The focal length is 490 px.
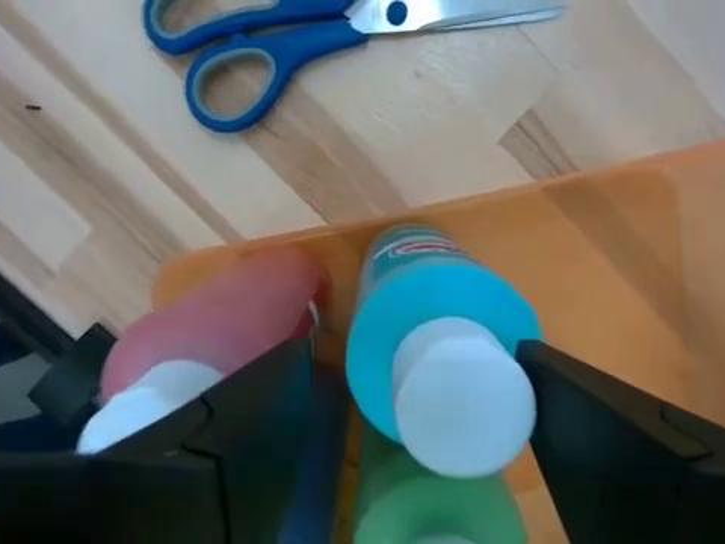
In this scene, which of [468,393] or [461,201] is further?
[461,201]

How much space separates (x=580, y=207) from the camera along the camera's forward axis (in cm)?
25.0

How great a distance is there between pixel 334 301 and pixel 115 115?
0.145 meters

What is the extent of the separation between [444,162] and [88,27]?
0.188 meters

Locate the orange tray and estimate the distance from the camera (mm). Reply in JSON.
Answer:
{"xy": [671, 242], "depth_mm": 252}

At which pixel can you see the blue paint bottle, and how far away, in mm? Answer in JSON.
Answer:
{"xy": [437, 355], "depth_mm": 91}

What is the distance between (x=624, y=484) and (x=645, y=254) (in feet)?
0.724

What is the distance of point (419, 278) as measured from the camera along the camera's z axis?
0.115 m

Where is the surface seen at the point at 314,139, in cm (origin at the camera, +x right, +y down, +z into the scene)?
(-2.4, -6.6, 24.8)

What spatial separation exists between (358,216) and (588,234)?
0.119 meters

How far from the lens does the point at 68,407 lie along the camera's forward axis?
268 millimetres

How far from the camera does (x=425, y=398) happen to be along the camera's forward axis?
9.1 cm

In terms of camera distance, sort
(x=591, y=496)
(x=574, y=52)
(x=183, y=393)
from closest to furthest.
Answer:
(x=591, y=496) → (x=183, y=393) → (x=574, y=52)

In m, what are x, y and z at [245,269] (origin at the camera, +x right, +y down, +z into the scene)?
(-0.044, -0.001, 0.187)

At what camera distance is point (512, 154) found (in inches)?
9.72

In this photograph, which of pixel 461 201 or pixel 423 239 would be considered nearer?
pixel 423 239

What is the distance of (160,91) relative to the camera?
246 mm

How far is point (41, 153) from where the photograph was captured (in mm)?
253

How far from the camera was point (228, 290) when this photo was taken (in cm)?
15.3
